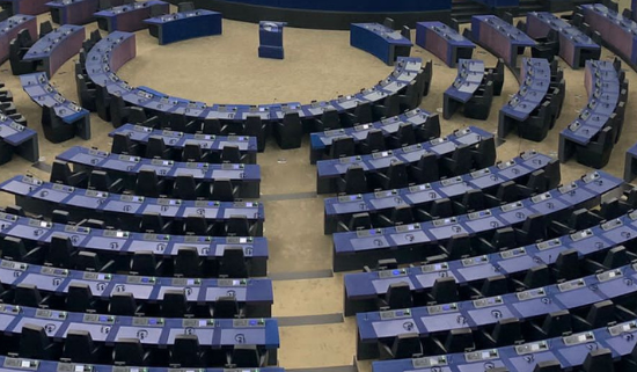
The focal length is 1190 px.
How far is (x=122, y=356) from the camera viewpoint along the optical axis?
16.0 m

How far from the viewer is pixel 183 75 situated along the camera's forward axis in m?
30.2

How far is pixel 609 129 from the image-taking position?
24885 mm

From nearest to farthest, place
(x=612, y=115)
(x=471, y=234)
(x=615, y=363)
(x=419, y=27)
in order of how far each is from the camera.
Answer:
1. (x=615, y=363)
2. (x=471, y=234)
3. (x=612, y=115)
4. (x=419, y=27)

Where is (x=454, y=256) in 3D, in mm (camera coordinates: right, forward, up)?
(2206, 19584, -1140)

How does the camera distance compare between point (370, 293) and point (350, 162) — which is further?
point (350, 162)

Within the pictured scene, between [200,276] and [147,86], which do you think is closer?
[200,276]

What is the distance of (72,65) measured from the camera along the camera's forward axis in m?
30.6

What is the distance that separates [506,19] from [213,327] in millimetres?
20752

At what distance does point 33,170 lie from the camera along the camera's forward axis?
24.4m

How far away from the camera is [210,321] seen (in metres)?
16.7

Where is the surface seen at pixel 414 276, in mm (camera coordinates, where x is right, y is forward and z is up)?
(1452, 18372, -1371)

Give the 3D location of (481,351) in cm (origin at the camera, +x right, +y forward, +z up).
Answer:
(215, 1610, -219)

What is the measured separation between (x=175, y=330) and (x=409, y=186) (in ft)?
24.7

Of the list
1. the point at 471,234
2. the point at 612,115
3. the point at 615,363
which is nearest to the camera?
the point at 615,363

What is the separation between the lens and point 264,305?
18.1m

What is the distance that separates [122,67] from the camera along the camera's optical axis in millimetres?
30456

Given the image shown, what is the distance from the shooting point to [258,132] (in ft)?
83.2

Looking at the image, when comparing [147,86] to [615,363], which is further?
[147,86]

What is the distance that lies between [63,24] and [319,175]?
41.7 ft

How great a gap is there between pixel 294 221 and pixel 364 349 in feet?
17.1

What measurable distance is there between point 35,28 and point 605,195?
17006 mm

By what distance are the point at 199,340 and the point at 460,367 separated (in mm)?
3499
